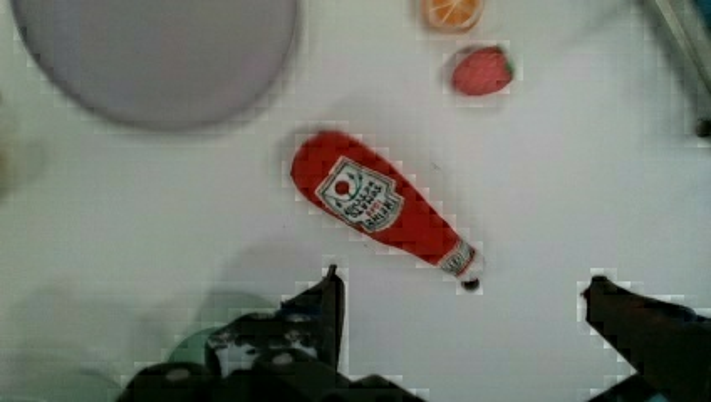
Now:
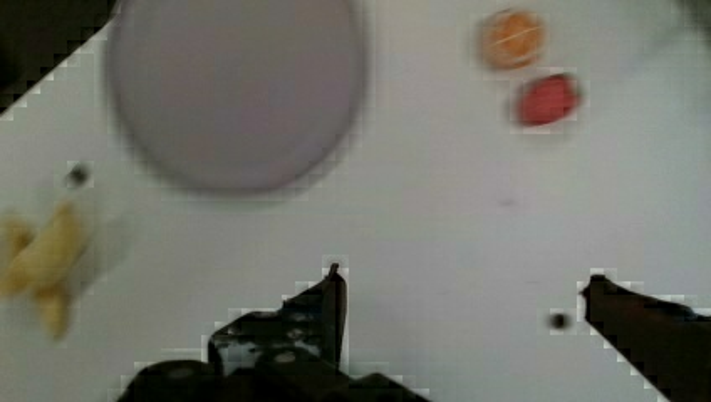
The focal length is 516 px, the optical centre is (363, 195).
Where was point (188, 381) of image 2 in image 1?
on the gripper
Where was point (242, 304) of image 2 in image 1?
hidden
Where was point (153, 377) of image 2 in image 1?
on the gripper
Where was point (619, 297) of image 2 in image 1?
on the gripper
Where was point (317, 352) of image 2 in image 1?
on the gripper
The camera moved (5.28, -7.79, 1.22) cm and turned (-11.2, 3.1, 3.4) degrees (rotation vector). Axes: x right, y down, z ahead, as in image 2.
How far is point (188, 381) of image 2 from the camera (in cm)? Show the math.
Match in image 1: it moves with the camera, so can't triangulate
Estimated depth ~ 9.3 cm
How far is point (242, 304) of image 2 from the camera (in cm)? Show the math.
Match in image 1: hidden, so can't triangulate
Estimated depth ~ 50.1 cm
